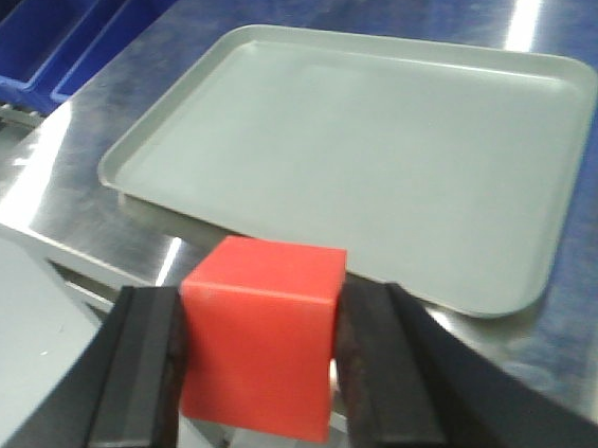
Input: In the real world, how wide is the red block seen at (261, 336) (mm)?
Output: 30 millimetres
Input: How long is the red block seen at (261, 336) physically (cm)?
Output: 4.5 centimetres
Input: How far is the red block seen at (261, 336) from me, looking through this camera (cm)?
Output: 10.7 centimetres
